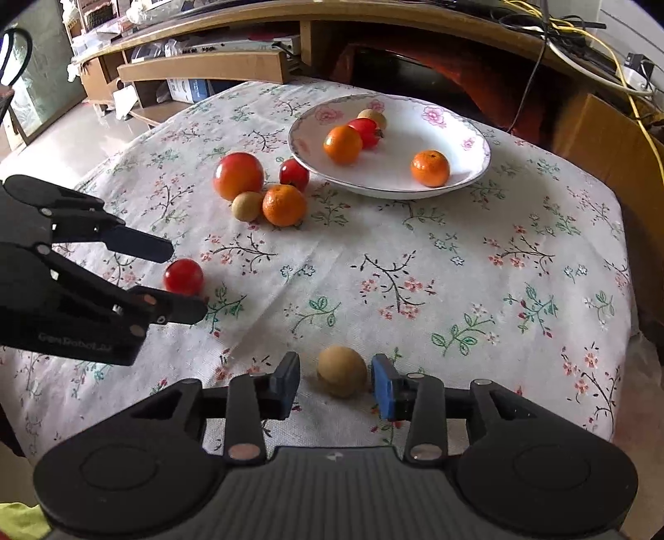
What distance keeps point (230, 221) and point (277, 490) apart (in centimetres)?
22.5

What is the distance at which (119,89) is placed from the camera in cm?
75.5

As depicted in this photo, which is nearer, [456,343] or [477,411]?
[477,411]

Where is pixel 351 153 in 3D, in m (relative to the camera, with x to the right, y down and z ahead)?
(0.015, -0.115, 0.247)

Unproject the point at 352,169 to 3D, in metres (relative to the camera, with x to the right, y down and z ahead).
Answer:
(0.016, -0.104, 0.256)

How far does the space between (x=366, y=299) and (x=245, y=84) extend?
1.432 ft

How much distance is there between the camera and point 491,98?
1.163 ft

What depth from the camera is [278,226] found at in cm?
23.3

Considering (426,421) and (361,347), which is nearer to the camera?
(426,421)

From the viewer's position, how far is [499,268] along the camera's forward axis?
20.0cm

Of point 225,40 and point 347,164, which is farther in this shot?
point 225,40

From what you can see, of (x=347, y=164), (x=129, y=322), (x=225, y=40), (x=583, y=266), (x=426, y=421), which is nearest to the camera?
(x=426, y=421)

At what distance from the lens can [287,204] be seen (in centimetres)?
21.4

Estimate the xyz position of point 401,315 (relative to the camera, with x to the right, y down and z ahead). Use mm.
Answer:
(41, 16, 186)

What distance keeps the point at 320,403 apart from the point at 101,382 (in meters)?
0.15

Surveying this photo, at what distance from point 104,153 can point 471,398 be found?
6.215ft

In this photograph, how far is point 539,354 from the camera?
0.16 meters

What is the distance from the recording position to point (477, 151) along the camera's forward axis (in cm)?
24.0

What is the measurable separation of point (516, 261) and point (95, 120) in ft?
6.94

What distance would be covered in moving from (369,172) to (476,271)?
4.95 inches

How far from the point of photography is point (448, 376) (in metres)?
0.16

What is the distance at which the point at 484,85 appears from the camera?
346 mm

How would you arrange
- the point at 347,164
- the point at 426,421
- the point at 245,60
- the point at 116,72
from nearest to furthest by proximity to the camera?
the point at 426,421, the point at 347,164, the point at 245,60, the point at 116,72
